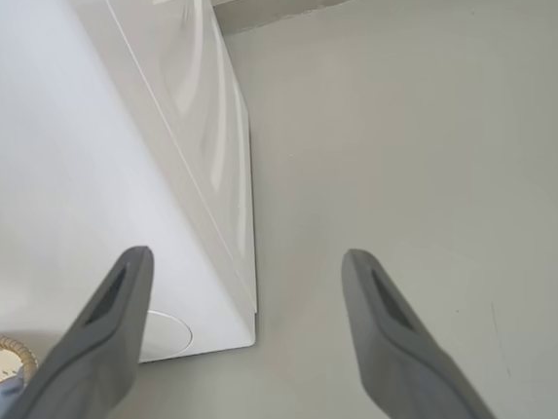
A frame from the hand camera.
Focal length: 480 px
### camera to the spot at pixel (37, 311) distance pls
Roughly 41.8 cm.

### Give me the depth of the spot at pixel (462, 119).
Roughly 65.8 cm.

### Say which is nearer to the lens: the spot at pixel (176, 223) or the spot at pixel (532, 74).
The spot at pixel (176, 223).

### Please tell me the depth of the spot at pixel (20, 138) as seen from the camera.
Roughly 27.9 cm.

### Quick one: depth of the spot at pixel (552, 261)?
Roughly 49.4 cm.

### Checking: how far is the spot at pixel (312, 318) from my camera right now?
Roughly 51.6 cm.

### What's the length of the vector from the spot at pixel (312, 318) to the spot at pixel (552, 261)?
Roughly 24.2 cm.

